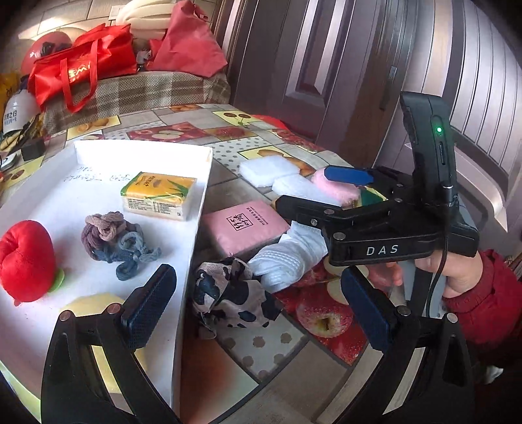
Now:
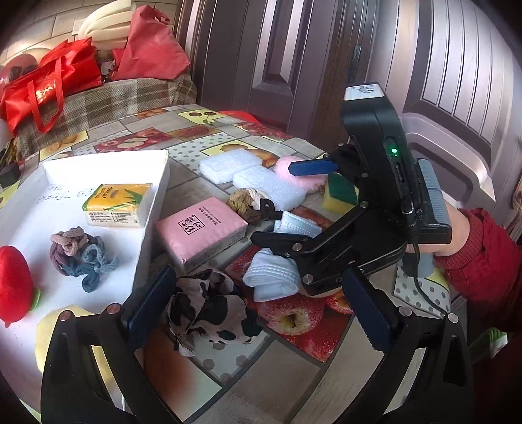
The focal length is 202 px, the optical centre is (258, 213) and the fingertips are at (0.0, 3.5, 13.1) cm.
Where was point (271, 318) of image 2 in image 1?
[308, 320]
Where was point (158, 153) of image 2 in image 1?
[201, 149]
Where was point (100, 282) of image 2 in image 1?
[138, 271]
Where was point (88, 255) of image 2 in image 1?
[125, 242]
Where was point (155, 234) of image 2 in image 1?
[202, 227]
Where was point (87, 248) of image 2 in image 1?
[125, 234]
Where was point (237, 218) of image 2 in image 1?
[282, 221]
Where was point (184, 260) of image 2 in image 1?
[231, 254]
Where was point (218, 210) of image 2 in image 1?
[265, 212]
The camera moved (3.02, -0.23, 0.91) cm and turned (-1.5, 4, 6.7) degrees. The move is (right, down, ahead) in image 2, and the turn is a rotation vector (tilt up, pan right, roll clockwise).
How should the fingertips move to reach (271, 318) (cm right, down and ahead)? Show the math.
Match in image 1: (308, 320)
Lens distortion: too large to triangulate
Estimated depth ≈ 14.2 cm
Right of the camera ≈ 1.1 cm
Down from the camera ≈ 8.1 cm
Offset = (right, down, depth) − fingertips = (1.1, 8.1, 14.2) − (0.0, 3.5, 13.1) = (1.1, 4.6, 1.1) cm
Would the fingertips close on that exact spot? no
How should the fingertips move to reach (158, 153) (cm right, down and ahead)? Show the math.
Match in image 1: (201, 149)
Lens distortion: too large to triangulate
Estimated depth ≈ 24.5 cm
Right of the camera ≈ -13.9 cm
Down from the camera ≈ -8.3 cm
Offset = (right, down, depth) − fingertips = (-13.9, -8.3, 24.5) − (0.0, 3.5, 13.1) = (-13.9, -11.8, 11.4) cm
Would the fingertips close on that exact spot? no
